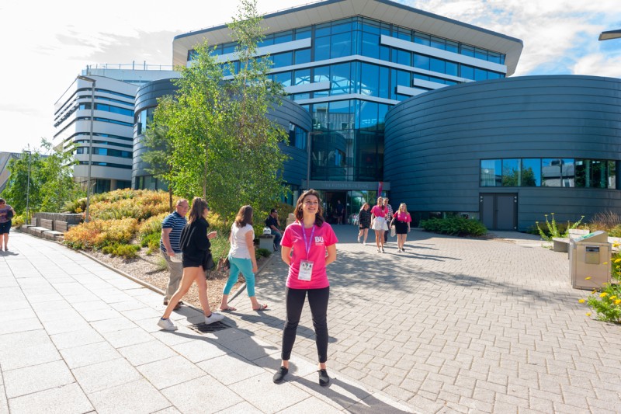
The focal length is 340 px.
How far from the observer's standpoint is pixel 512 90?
2277 centimetres

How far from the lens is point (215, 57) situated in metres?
12.4

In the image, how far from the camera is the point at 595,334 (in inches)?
181

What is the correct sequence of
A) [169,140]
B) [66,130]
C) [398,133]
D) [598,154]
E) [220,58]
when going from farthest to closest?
[66,130] > [220,58] > [398,133] > [598,154] > [169,140]

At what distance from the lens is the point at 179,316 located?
529 centimetres

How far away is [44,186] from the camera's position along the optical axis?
26656mm

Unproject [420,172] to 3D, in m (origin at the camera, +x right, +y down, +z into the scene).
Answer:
(8.56, -2.66, 26.38)

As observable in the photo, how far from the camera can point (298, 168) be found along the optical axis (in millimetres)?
31016

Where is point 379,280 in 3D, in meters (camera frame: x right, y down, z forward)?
(1.58, 1.70, 7.78)

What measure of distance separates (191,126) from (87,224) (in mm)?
7027

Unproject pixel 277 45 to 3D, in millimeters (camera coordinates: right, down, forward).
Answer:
(-3385, -16568, 34719)

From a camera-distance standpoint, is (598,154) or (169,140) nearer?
(169,140)

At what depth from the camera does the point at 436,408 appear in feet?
9.45

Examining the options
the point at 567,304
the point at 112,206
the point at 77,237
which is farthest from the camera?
the point at 112,206

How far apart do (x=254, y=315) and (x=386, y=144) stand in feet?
91.8

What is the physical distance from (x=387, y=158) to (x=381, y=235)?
19.7 m

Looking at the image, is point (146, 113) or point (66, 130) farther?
point (66, 130)

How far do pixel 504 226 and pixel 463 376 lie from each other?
22558 millimetres

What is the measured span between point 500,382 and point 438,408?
2.94 ft

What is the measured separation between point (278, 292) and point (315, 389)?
383cm

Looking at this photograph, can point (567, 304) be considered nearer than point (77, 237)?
Yes

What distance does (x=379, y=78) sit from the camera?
31.7m

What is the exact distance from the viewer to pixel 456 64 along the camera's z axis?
36.0 metres
